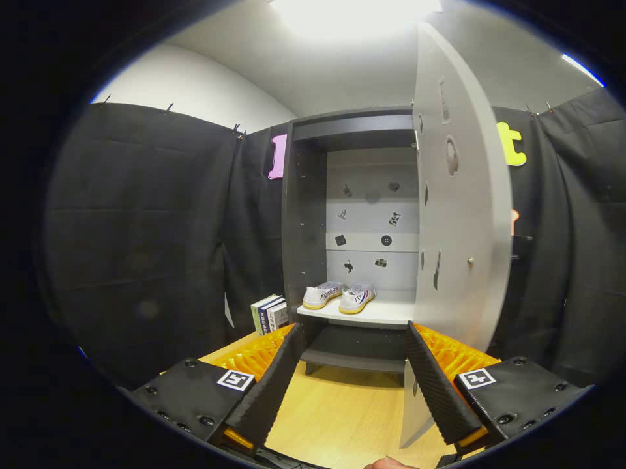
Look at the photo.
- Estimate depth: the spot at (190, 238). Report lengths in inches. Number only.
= 37.6
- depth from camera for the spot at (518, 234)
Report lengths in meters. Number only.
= 0.494
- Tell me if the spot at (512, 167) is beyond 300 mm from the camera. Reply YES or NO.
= YES
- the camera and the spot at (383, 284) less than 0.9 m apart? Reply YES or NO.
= YES
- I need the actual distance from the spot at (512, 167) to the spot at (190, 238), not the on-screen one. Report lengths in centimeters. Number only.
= 145.8
